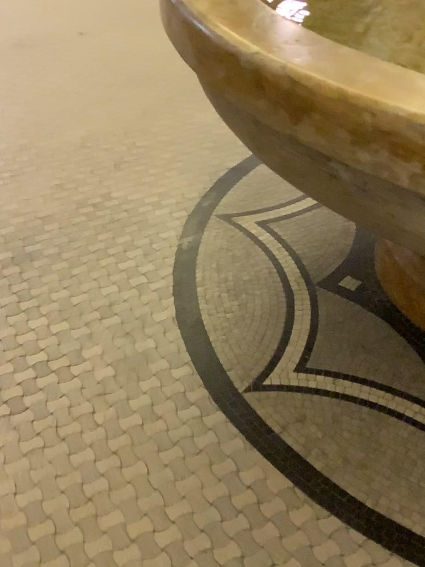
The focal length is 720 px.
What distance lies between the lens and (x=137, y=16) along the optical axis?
3.56 metres

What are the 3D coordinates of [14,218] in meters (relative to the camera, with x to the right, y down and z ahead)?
(-0.58, -0.19, 2.13)

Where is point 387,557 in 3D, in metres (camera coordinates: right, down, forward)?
(0.31, 0.48, 1.27)

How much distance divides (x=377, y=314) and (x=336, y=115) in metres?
0.95

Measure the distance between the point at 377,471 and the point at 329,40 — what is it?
0.86 meters

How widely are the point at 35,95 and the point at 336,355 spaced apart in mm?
1748

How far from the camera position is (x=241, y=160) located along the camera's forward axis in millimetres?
2410

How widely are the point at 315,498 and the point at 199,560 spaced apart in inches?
9.8

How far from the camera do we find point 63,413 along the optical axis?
1.54 meters

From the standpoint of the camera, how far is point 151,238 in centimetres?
204

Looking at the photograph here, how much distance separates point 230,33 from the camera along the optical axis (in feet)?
3.59

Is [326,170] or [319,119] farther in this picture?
[326,170]

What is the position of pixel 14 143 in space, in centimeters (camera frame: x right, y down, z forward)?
(-68, -48, 250)

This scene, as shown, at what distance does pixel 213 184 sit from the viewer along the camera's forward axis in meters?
2.28

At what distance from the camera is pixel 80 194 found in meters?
2.23

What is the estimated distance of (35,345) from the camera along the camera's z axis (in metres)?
1.70

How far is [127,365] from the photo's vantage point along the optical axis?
165 centimetres

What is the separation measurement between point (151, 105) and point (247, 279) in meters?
1.13

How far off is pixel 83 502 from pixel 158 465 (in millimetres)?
161
